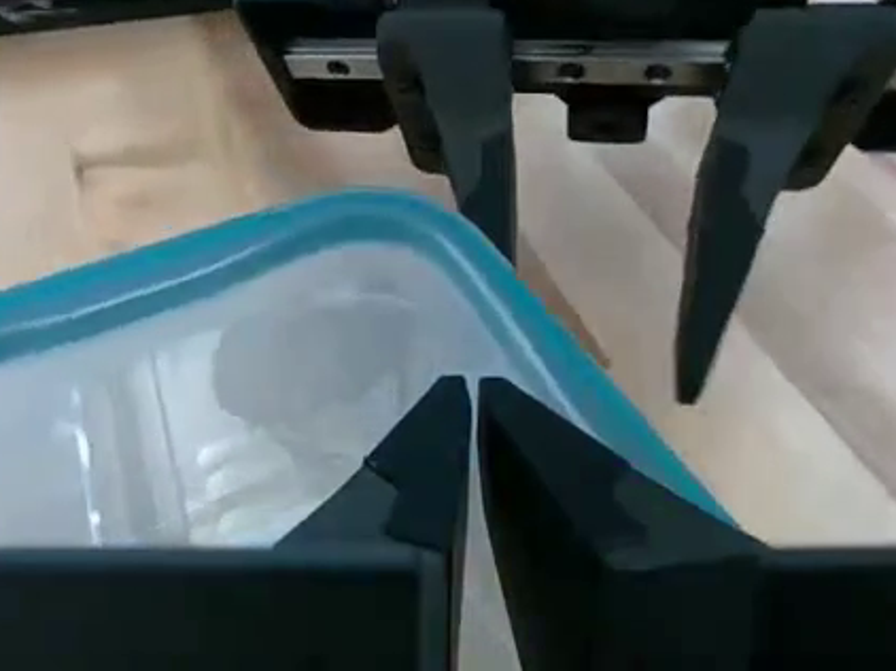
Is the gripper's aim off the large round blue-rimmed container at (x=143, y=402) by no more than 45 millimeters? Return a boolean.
false
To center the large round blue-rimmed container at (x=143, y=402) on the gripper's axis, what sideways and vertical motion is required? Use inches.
left by 3.3 inches, down by 1.3 inches
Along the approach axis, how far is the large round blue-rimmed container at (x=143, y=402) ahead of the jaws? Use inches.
2.6 inches
